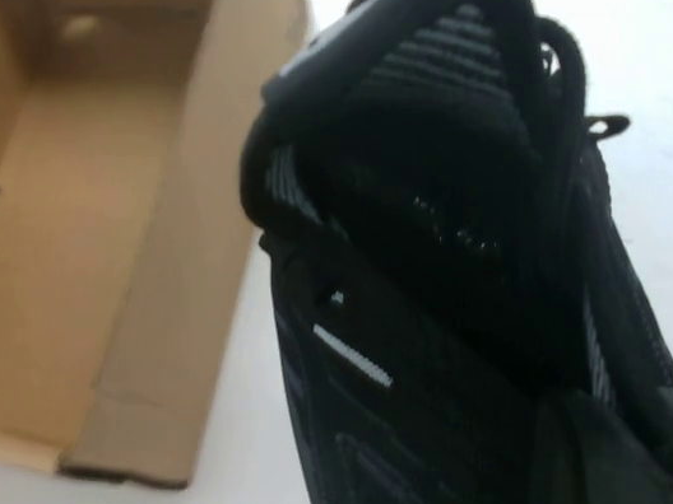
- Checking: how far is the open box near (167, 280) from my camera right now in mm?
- 383mm.
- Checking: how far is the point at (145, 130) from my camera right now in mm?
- 532mm.
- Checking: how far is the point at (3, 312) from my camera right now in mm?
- 511mm.
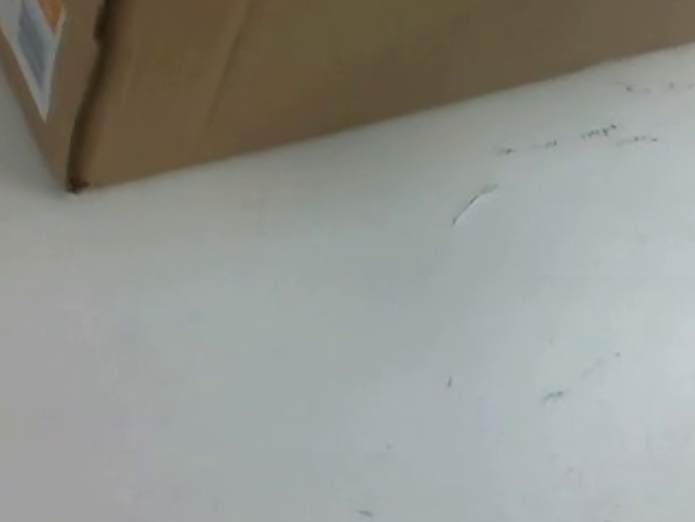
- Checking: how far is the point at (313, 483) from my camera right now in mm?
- 369mm.
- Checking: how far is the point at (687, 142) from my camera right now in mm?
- 476mm.
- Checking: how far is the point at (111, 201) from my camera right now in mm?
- 393mm.
